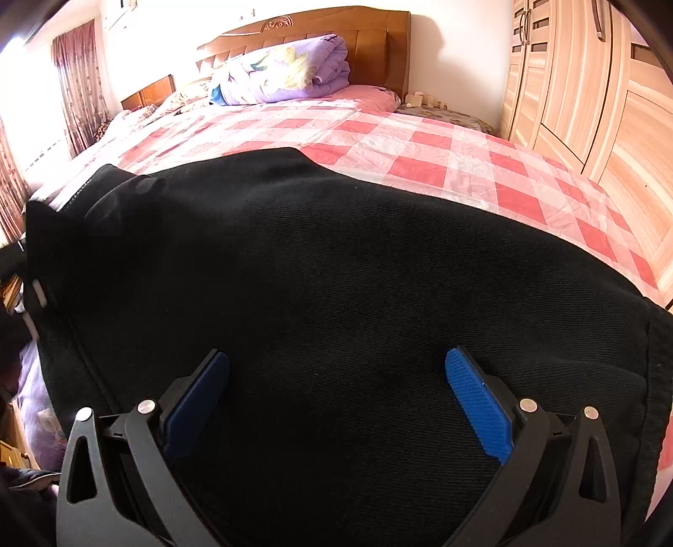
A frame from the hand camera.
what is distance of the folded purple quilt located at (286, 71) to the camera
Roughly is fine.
86 cm
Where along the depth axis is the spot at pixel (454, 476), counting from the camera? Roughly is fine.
7 cm
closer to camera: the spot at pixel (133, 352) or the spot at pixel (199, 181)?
the spot at pixel (133, 352)
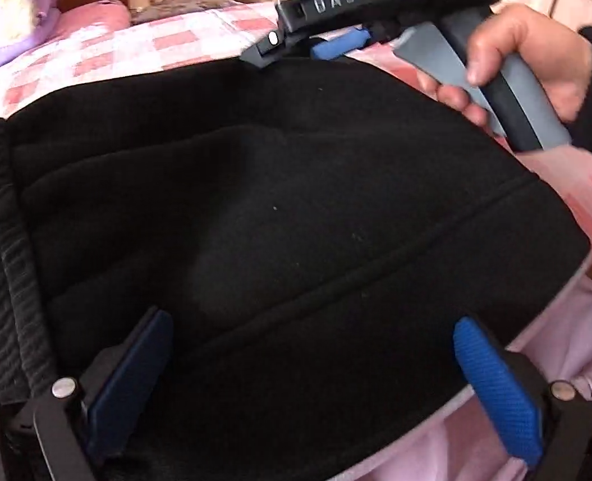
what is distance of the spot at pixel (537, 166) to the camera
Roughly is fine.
27 cm
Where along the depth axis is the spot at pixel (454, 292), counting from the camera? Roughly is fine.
13 cm
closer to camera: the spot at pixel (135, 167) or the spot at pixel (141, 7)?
the spot at pixel (135, 167)
